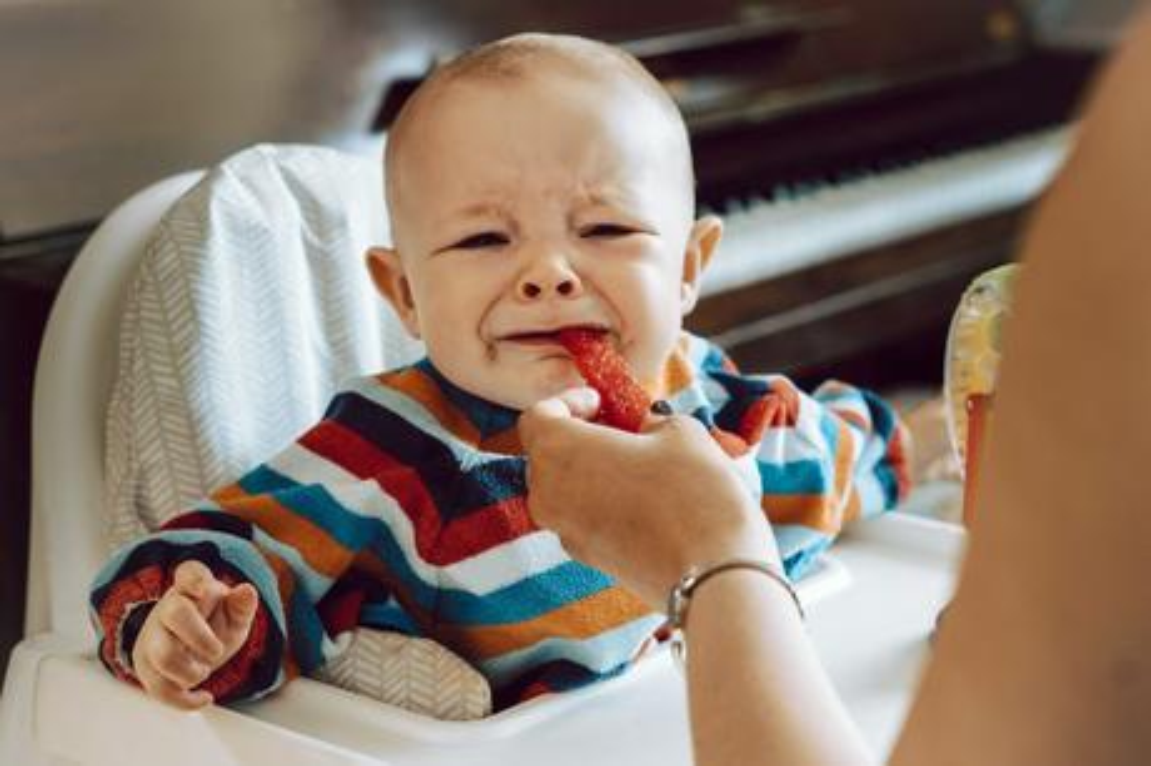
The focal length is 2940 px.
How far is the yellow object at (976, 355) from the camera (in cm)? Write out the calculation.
Opposite edges: (1000, 265), (960, 472)
True size ≈ 8.0 cm
Apparent size = √((1000 - 960)² + (472 - 265)²) = 211 px
Distance = focal length × true size / apparent size = 2940 × 8.0 / 211 = 111.5 cm
